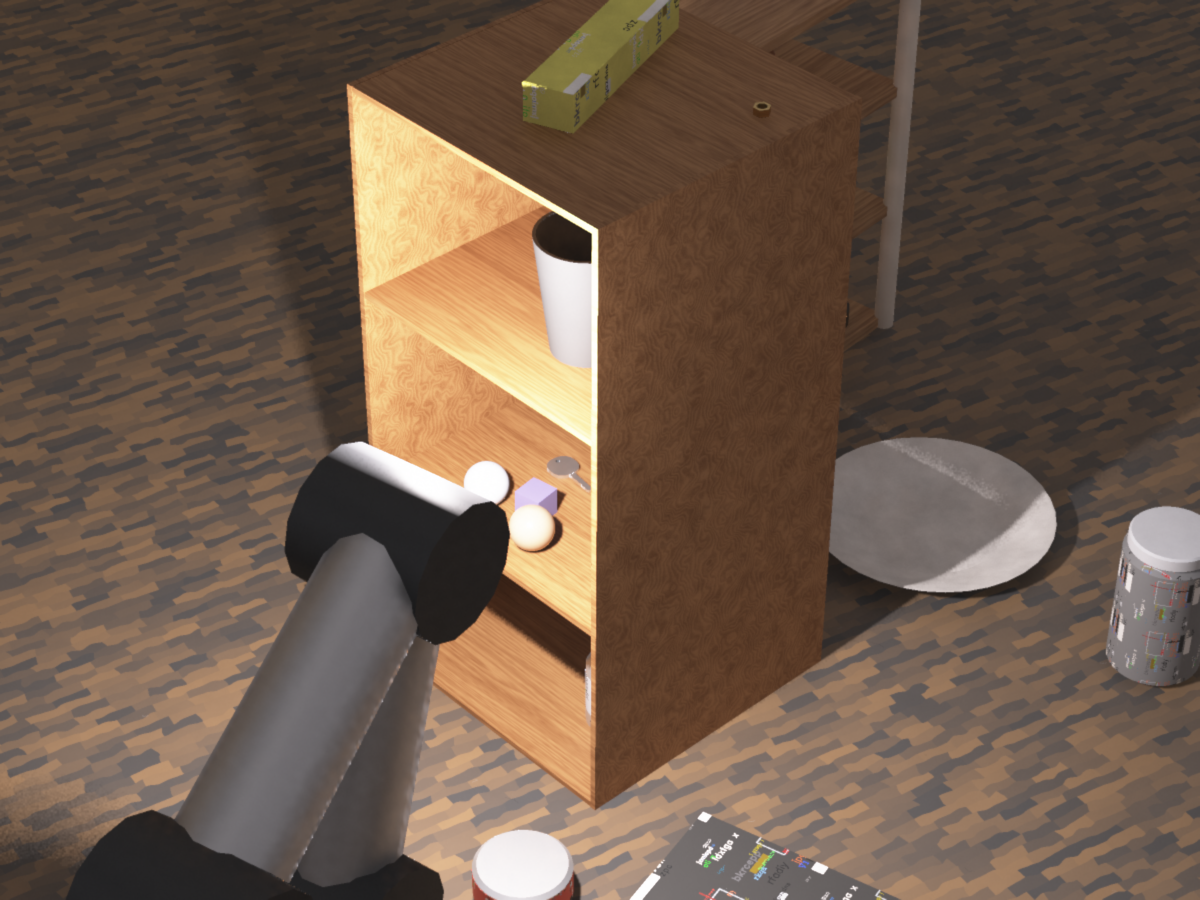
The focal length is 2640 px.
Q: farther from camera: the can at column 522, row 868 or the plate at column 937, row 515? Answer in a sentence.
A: Checking the can at column 522, row 868 against the plate at column 937, row 515, the farther from the camera turns out to be the plate.
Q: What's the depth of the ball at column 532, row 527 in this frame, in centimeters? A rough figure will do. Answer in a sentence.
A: The scene depth at the ball at column 532, row 527 is 224 cm.
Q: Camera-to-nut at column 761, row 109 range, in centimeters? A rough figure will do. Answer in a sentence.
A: The estimated depth of the nut at column 761, row 109 from the camera is 207 cm.
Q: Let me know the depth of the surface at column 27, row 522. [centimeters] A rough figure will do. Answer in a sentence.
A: From the lens, the surface at column 27, row 522 is about 261 cm away.
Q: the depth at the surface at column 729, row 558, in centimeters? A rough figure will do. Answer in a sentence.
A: The range from the camera to the surface at column 729, row 558 is 227 cm.
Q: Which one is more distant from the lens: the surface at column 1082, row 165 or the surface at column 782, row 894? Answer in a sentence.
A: Depth comparison of the surface at column 1082, row 165 and the surface at column 782, row 894: the farther is the surface at column 1082, row 165.
